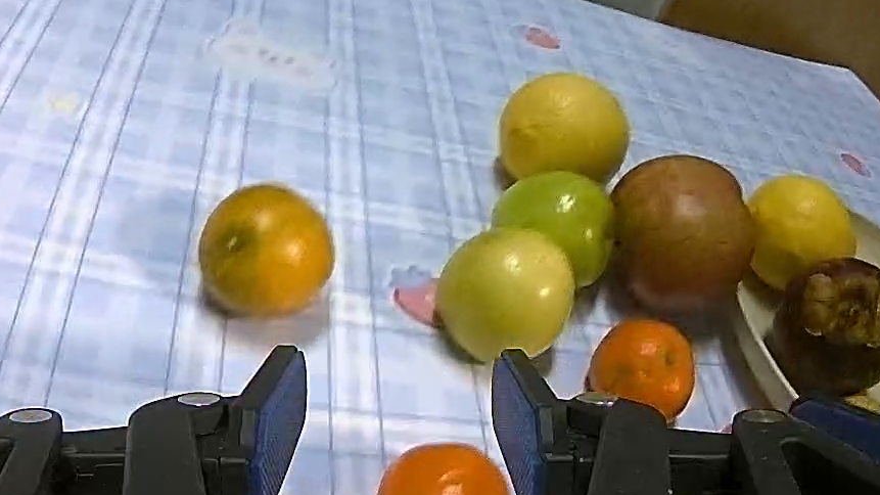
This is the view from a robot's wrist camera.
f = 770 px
To tow the glossy orange fruit at column 644, row 358 over to the small orange at column 264, row 242, which way should the robot drag it, left or right?

left

Which side edge, left or right, could the small orange at column 264, row 242 reach only after the longer sideways trip?

right

If the picture were flipped upside down, would the glossy orange fruit at column 644, row 358 be below the small orange at column 264, row 242?

no

